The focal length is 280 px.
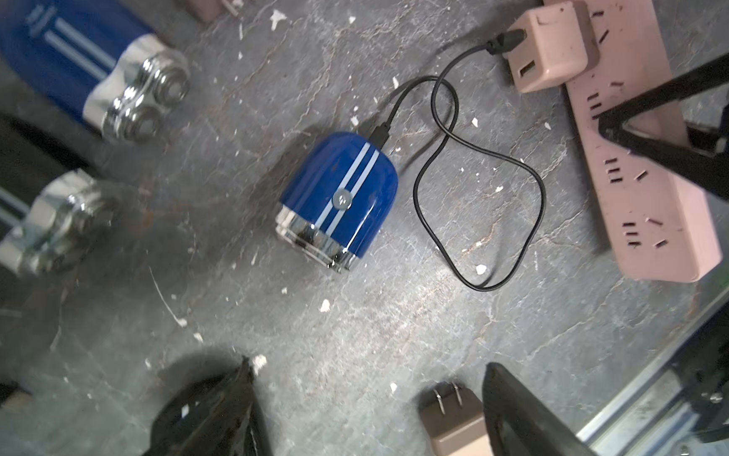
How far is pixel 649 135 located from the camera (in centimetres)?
15.6

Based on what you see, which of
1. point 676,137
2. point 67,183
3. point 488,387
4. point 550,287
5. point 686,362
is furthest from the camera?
point 686,362

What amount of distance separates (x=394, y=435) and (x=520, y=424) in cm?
14.5

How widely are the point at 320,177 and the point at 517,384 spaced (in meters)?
0.12

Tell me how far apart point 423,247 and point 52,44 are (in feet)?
0.68

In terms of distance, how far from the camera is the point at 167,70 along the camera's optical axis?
137 mm

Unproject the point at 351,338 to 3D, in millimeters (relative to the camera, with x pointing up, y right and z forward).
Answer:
(-67, -8, 184)

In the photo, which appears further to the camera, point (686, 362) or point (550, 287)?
point (686, 362)

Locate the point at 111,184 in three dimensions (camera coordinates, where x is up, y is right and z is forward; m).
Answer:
(0.021, -0.131, 0.146)

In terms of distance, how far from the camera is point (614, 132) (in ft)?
0.55

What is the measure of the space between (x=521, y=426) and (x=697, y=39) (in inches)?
13.24

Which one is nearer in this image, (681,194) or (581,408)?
(681,194)

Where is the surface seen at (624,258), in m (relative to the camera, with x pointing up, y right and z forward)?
(-0.020, 0.183, 0.196)

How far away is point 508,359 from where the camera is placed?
0.21 m

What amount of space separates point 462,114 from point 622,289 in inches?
7.30

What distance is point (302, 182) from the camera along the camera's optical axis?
0.15 m

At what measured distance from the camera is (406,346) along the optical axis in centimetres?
19.1

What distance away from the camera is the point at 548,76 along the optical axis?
6.54 inches

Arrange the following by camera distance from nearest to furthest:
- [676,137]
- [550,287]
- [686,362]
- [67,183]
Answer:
[67,183], [676,137], [550,287], [686,362]

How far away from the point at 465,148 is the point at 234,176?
0.15 metres

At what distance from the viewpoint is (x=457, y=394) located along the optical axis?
7.55 inches

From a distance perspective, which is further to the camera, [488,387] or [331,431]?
[331,431]

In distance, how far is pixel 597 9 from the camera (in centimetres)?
16.5
